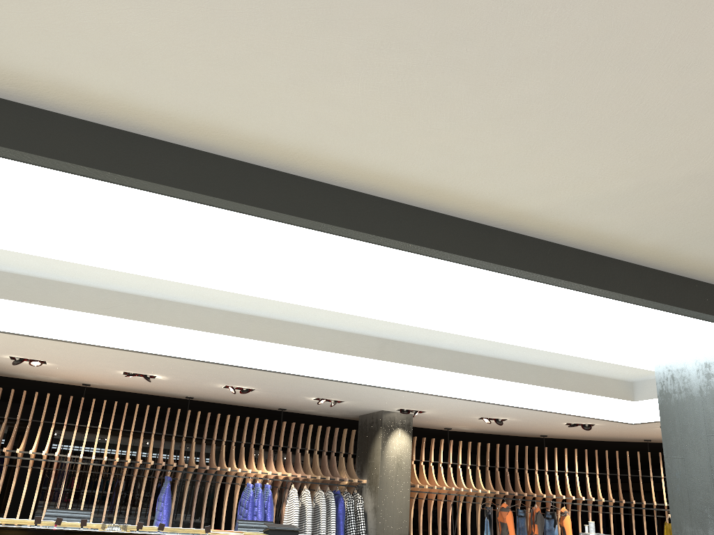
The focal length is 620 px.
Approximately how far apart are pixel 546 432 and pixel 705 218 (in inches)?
410

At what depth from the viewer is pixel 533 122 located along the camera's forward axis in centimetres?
273

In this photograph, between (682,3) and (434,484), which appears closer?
(682,3)

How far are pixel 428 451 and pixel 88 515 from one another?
1447 centimetres

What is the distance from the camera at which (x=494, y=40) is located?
2.28m

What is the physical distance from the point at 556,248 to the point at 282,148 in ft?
6.19

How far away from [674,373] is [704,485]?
3.08 feet

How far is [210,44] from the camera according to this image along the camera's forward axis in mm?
2402

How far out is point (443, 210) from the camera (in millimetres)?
3596

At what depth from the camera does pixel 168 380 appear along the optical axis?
10.0m

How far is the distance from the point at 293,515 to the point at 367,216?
857cm

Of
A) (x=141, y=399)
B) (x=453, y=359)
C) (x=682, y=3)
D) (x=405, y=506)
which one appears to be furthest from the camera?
(x=141, y=399)

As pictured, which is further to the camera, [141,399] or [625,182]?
[141,399]

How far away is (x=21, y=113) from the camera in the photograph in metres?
2.86

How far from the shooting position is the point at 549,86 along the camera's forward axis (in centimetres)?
249

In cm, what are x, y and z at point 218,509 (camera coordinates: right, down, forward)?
(-389, 710, 1736)

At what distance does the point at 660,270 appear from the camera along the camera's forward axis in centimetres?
422

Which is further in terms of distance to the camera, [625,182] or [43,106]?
[625,182]

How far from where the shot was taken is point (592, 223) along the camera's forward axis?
11.9 feet

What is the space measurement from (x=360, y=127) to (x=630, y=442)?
1419 cm

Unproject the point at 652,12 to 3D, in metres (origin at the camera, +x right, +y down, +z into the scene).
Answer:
(1.00, -0.83, 2.10)

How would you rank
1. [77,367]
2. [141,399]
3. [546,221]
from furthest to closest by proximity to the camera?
[141,399]
[77,367]
[546,221]

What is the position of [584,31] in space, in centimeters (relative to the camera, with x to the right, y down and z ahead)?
(81, -80, 220)
